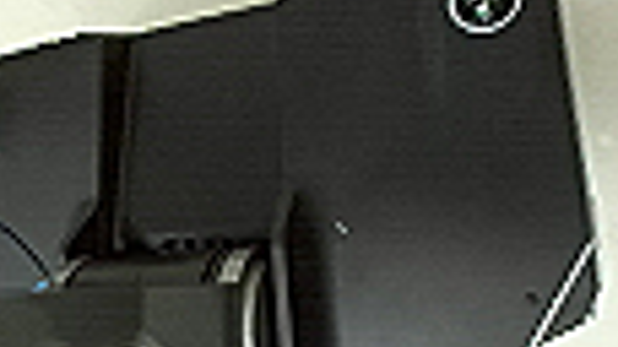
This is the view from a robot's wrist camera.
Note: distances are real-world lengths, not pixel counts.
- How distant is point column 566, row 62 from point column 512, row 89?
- around 0.042 meters
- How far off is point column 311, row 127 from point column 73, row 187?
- around 0.253 meters
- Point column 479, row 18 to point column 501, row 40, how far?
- around 0.024 meters
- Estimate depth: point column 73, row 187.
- around 0.478 meters
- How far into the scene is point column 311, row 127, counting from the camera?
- around 0.415 meters
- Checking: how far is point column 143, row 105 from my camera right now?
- around 0.517 meters
